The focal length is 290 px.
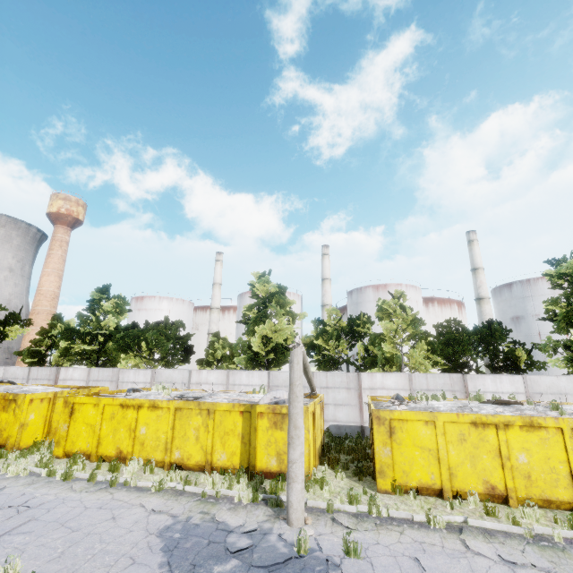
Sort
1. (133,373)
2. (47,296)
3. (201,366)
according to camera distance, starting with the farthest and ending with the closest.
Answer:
(47,296), (201,366), (133,373)

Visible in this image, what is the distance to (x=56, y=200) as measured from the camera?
67.3m

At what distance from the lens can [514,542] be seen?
277 inches

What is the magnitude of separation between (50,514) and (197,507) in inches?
160

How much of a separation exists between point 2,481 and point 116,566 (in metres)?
7.98

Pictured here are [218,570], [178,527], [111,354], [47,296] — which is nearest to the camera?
[218,570]

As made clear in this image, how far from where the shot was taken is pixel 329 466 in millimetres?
12250

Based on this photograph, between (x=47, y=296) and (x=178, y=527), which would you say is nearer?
(x=178, y=527)

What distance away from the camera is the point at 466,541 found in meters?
6.97

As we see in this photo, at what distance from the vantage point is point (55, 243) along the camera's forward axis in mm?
66625

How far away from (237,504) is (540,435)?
9809 mm

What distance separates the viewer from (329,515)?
326 inches

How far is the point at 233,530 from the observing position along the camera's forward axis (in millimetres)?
7473

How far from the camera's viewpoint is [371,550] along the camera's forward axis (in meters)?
6.74

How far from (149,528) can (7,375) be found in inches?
1003

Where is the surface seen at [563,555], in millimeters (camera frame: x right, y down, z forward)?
(6400, 6214, 6617)

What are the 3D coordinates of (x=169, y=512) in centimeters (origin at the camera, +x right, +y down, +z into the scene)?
(-335, 649, 823)

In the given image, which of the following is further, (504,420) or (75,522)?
(504,420)

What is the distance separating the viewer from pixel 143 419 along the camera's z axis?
12391mm

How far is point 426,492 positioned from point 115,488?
34.6 feet

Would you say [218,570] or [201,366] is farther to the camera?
[201,366]

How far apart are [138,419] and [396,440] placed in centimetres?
1056

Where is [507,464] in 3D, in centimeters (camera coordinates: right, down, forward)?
(702, 565, 911)
